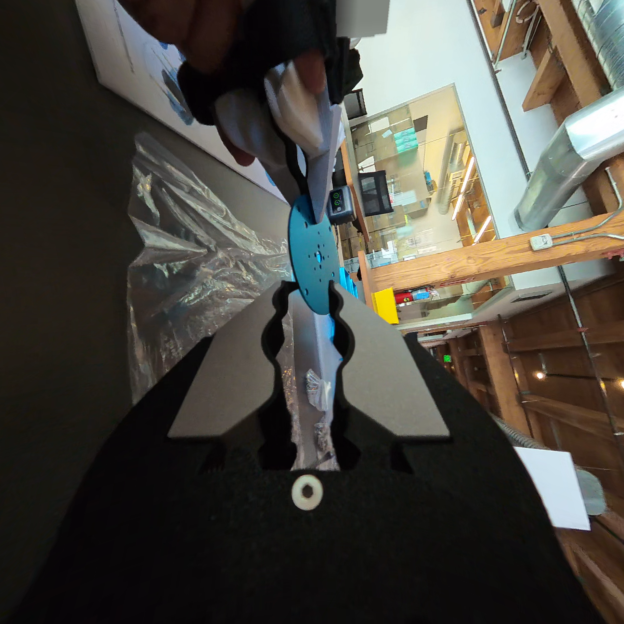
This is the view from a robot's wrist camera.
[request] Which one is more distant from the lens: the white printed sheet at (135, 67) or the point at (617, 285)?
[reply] The point at (617, 285).
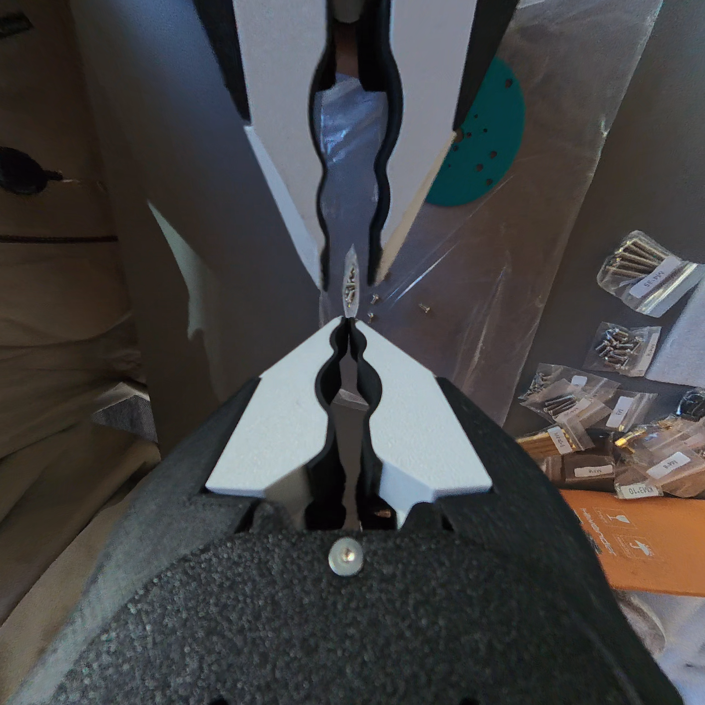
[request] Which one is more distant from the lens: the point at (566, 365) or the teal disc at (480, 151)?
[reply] The point at (566, 365).
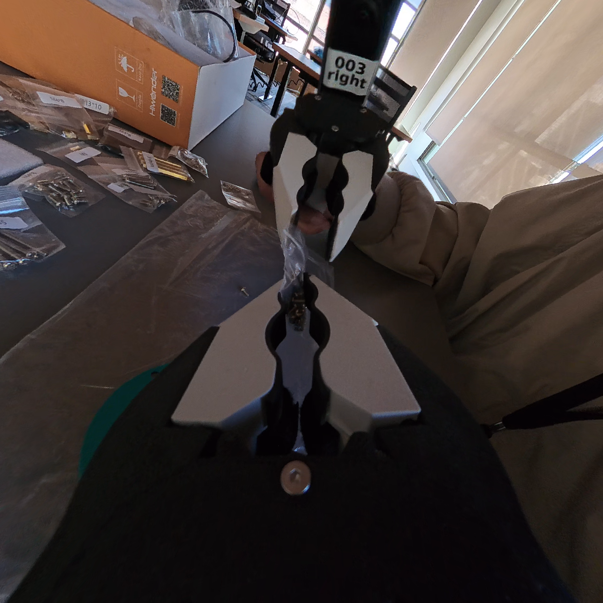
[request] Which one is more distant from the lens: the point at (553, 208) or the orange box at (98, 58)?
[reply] The point at (553, 208).
